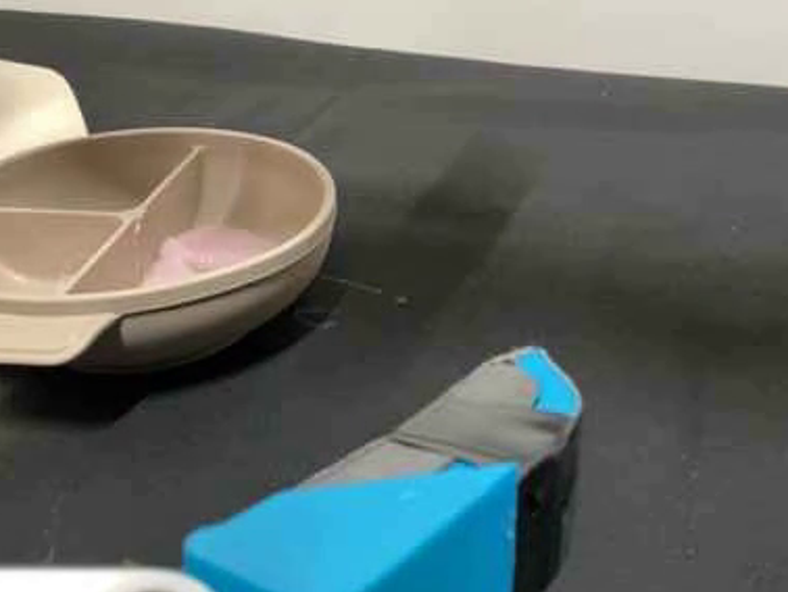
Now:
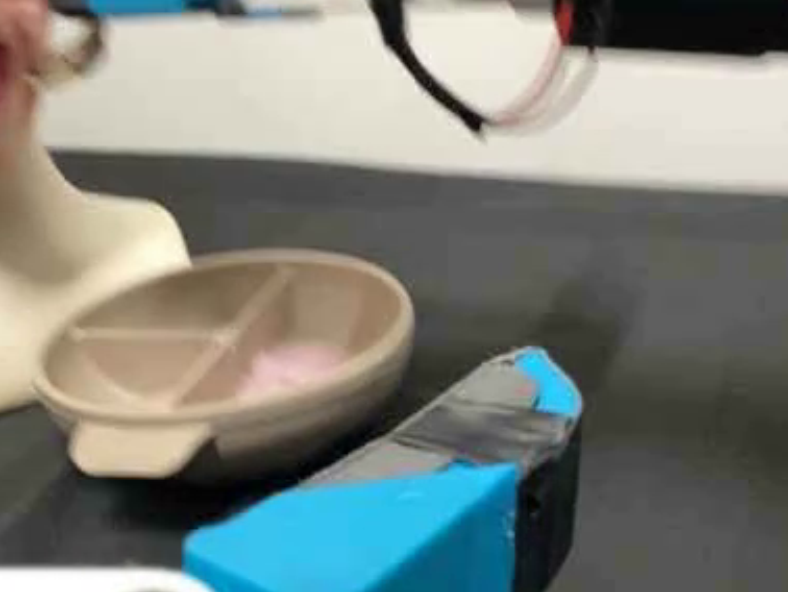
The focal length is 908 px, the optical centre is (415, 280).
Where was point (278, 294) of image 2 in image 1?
[186, 172]
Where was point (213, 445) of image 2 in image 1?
[117, 332]
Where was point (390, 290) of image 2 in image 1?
[314, 173]
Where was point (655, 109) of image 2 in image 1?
out of view
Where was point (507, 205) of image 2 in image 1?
[431, 86]
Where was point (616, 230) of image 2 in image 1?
[543, 116]
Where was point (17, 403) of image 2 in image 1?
out of view
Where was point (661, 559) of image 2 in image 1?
[588, 452]
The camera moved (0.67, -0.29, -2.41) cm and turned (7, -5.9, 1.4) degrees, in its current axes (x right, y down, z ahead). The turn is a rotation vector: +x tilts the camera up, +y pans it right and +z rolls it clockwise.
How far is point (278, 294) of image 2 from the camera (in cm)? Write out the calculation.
In image 1: (186, 172)
Lens distortion: small
Without the rotation = (186, 172) rotated by (-7, 5.9, -1.4) degrees = (283, 289)
Parallax in x = 283 − 278 = 5 px, too small to triangulate
Depth by eye ≈ 48.1 cm
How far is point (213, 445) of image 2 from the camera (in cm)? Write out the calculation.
In image 1: (117, 332)
Lens distortion: small
Without the rotation = (117, 332) rotated by (-7, 5.9, -1.4) degrees = (217, 448)
Parallax in x = 217 − 213 = 4 px, too small to triangulate
Depth by eye ≈ 35.4 cm
